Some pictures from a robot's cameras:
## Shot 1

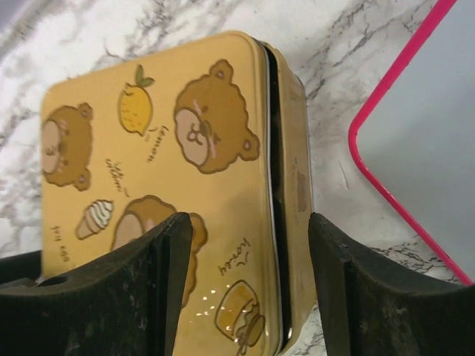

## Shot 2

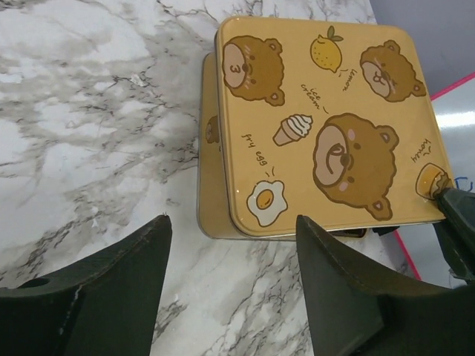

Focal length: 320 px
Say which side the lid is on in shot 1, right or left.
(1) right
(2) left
2
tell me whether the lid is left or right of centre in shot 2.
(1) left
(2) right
2
